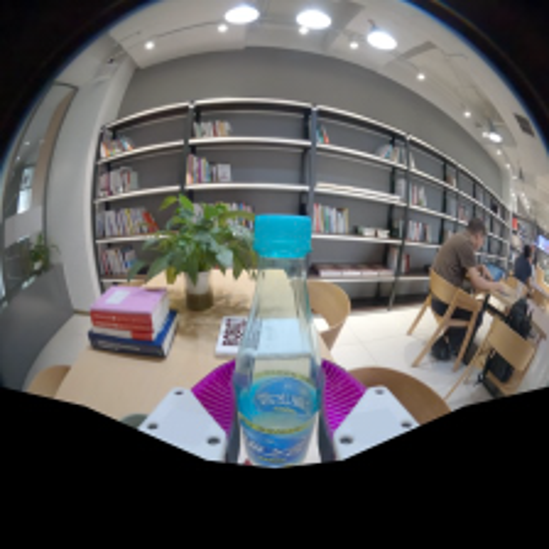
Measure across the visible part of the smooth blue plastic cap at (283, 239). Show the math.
True size ~ 2.1 cm
Opposite edges: (283, 216), (283, 258)
Size in pixels = 258 - 216 = 42 px
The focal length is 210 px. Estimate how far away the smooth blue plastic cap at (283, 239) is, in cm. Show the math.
Distance from the camera = focal length * true size / size in pixels = 210 * 2.1 / 42 = 10.5 cm
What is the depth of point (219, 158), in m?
1.772
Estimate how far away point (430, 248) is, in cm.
239.9
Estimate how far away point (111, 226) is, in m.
1.653
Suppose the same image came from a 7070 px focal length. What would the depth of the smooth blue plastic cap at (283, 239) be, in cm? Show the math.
Distance from the camera = focal length * true size / size in pixels = 7070 * 2.1 / 42 = 353.5 cm
